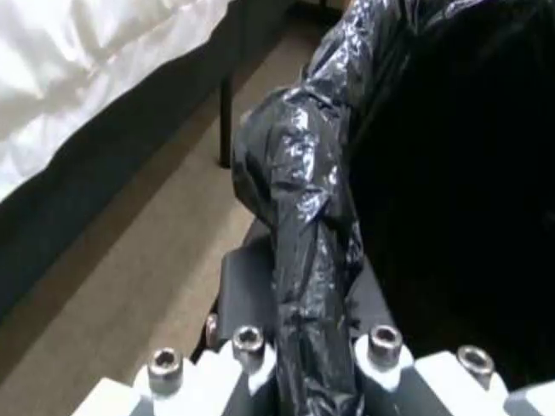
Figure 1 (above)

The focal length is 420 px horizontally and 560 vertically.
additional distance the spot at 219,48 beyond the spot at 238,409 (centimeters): 64.3
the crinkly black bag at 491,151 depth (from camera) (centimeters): 19.7
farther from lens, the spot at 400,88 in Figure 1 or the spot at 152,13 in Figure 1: spot at 152,13 in Figure 1
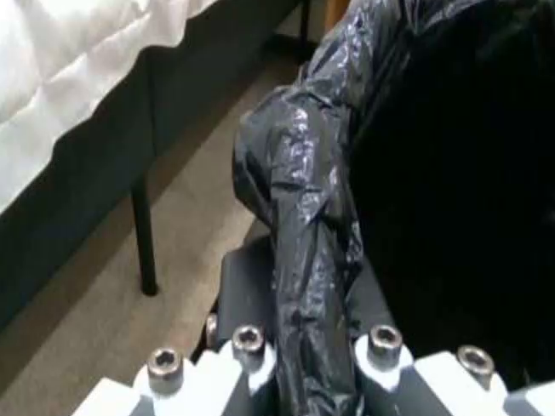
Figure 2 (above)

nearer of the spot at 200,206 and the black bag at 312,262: black bag at 312,262
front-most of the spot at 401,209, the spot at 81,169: spot at 401,209
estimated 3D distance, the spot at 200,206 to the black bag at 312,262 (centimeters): 77.6
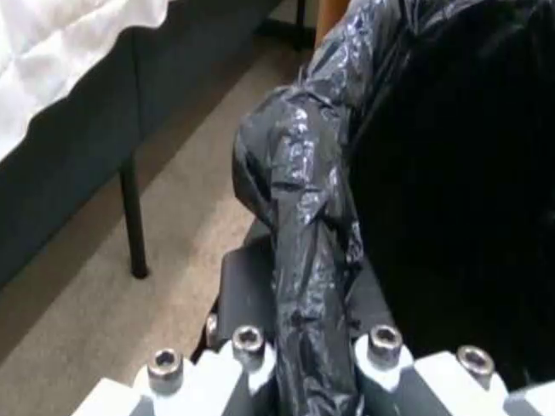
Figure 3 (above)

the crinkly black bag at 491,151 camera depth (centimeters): 19.5
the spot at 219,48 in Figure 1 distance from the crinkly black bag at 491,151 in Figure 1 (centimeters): 59.5
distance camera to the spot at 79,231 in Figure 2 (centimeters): 43.9
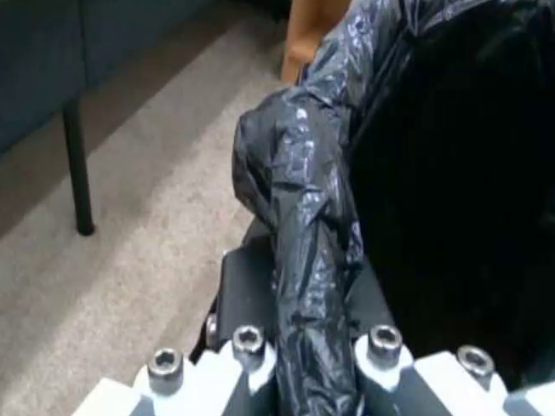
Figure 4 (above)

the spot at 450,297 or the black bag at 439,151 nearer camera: black bag at 439,151
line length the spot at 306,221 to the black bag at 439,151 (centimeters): 11.3
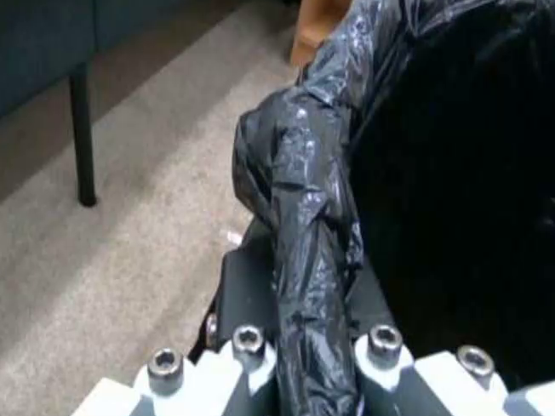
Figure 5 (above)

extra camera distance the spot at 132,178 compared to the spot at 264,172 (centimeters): 57.2
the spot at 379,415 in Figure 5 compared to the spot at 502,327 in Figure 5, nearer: spot at 379,415 in Figure 5
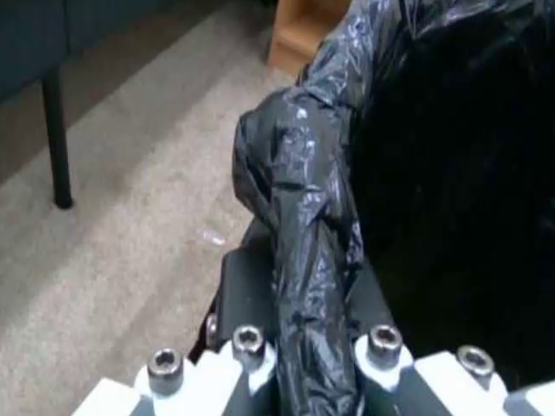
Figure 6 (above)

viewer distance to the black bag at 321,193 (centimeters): 10.5
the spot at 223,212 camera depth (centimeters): 72.1
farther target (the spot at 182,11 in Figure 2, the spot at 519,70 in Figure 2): spot at 182,11 in Figure 2
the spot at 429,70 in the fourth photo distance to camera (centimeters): 16.1
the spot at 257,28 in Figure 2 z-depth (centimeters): 89.0
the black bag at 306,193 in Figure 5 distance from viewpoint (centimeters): 10.5
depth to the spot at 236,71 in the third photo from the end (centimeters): 109.9
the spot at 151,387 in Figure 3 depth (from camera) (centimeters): 8.4
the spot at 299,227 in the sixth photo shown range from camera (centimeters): 10.0
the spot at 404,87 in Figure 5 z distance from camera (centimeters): 16.3
